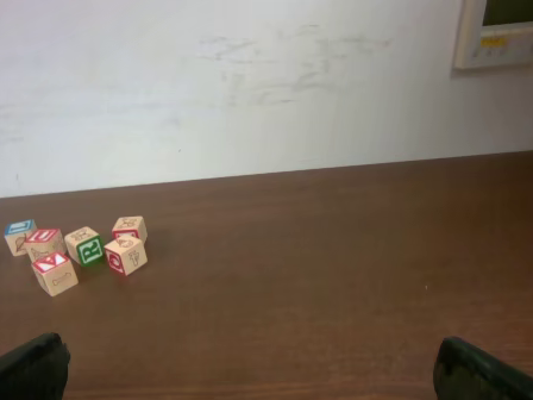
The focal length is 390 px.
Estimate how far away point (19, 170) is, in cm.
61.4
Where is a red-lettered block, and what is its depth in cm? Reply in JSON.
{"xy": [44, 243], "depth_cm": 43.5}
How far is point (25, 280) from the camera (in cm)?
42.4
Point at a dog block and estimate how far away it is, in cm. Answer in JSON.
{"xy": [18, 230], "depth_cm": 46.3}
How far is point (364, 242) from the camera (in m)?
0.442
